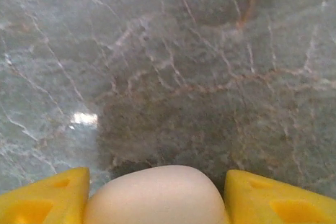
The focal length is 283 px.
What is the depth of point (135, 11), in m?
0.079
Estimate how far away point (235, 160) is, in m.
0.089
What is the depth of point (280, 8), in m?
0.072
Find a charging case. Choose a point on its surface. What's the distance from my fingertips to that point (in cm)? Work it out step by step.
Where the fingertips would meet: pixel (161, 182), depth ≈ 9.3 cm
Charging case: pixel (156, 212), depth ≈ 7.6 cm
Ahead = object depth - fingertip depth = 7.6 - 9.3 = -1.7 cm
Right of the fingertips ≈ -0.1 cm
Down from the fingertips ≈ 0.2 cm
Straight-line distance = √(ahead² + right² + down²) = √((-1.7)² + (-0.1)² + 0.2²) = 1.7 cm
